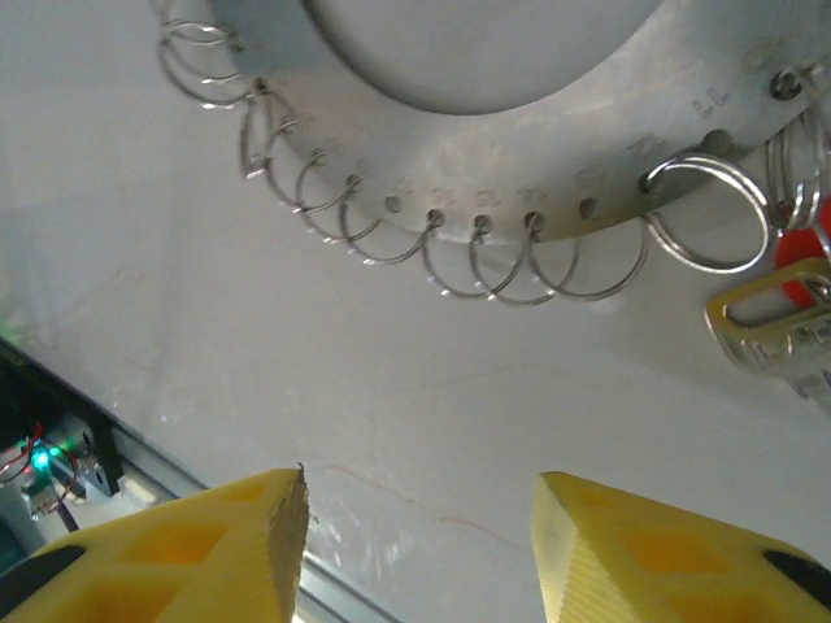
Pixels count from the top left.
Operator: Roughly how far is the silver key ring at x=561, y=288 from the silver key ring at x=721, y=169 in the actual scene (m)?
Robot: 0.038
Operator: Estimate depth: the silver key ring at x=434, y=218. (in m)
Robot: 0.122
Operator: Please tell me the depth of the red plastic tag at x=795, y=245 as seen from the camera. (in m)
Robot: 0.086
